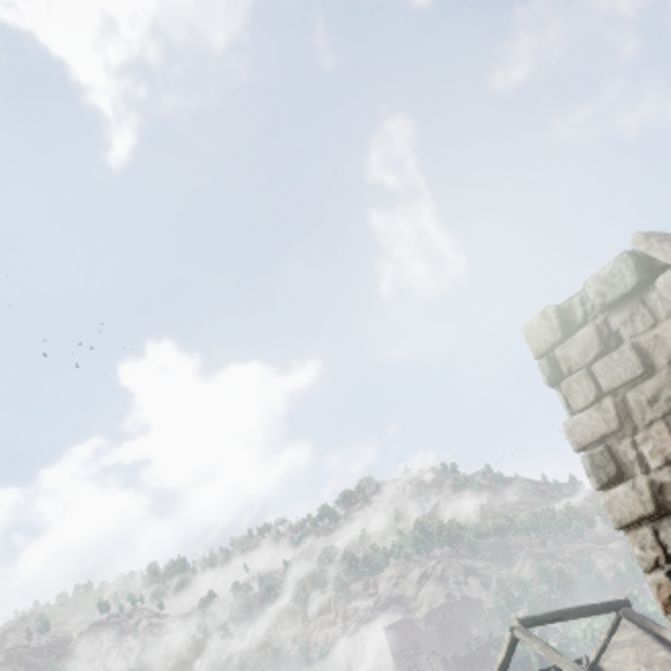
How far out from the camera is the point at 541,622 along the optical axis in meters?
23.4

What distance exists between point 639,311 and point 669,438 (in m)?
1.28

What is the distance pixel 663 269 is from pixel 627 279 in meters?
0.35

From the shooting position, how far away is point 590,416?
22.4 feet

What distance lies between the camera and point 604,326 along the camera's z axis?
22.3 ft

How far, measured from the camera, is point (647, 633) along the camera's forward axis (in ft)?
76.9

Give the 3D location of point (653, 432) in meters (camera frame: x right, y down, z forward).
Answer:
(3.14, 0.98, 6.32)

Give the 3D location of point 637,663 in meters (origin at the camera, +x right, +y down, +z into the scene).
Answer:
(11.35, 12.37, 23.80)

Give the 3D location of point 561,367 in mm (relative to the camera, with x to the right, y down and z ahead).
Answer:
(2512, 375, 7156)

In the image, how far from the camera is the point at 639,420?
21.1 ft

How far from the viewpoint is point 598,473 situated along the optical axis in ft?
22.0

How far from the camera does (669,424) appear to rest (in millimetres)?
6192

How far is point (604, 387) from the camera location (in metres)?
6.71

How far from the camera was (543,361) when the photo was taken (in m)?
7.30

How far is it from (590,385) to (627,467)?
0.90 metres
